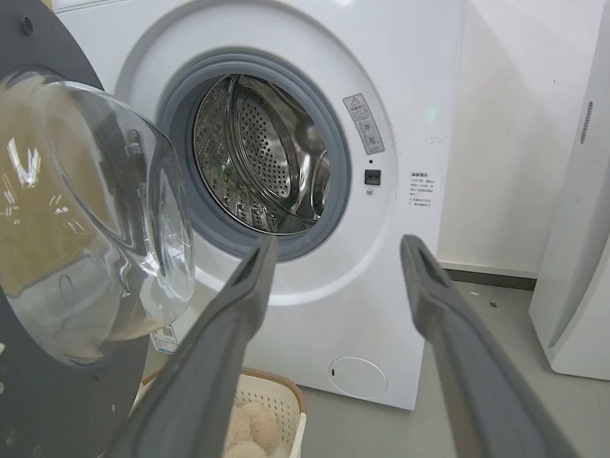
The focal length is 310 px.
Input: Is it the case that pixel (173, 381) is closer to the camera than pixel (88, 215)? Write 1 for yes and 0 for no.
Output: 1
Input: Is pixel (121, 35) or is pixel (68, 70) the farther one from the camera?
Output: pixel (121, 35)
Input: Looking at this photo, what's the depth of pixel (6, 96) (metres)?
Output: approximately 0.245 m
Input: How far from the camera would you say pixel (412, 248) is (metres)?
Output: approximately 0.097 m
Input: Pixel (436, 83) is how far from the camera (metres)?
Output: approximately 0.349 m
